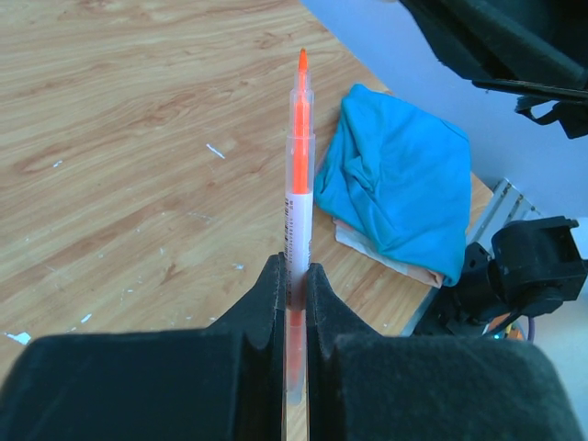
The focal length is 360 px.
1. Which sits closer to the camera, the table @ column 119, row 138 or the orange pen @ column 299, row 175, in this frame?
the orange pen
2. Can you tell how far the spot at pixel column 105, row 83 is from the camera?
40cm
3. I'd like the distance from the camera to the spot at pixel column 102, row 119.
38cm
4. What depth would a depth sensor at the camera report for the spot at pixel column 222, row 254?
36cm
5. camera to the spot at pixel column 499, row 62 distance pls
12cm
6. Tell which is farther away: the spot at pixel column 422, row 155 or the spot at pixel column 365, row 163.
the spot at pixel column 422, row 155
